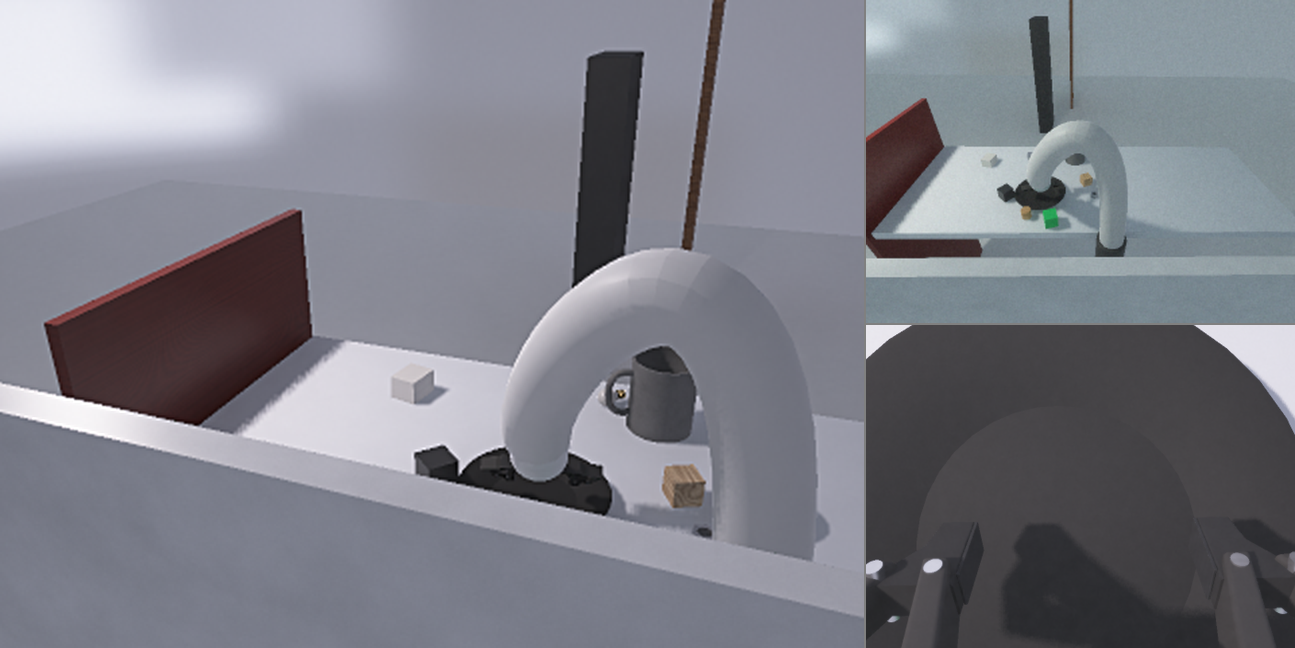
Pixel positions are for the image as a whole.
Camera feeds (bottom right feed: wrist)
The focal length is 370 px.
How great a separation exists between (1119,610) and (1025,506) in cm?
5.2

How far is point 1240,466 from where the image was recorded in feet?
0.445

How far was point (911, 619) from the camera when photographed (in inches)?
3.28

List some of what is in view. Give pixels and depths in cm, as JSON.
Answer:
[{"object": "plate", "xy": [1054, 480], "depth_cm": 14.2}]

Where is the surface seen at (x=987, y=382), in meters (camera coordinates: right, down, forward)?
(-0.034, -0.039, 0.137)

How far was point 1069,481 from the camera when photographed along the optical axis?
142 mm

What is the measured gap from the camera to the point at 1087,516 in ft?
0.466

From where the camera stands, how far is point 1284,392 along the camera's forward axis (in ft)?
0.491

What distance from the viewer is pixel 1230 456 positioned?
13.6 centimetres

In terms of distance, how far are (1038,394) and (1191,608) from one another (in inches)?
3.90

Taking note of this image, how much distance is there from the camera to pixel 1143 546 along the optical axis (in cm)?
14.2

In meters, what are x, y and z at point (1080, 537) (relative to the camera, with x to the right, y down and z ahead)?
(0.000, 0.019, 0.142)

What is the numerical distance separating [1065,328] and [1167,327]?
3.7 cm

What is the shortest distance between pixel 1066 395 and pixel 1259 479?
78mm

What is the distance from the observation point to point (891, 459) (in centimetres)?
13.4
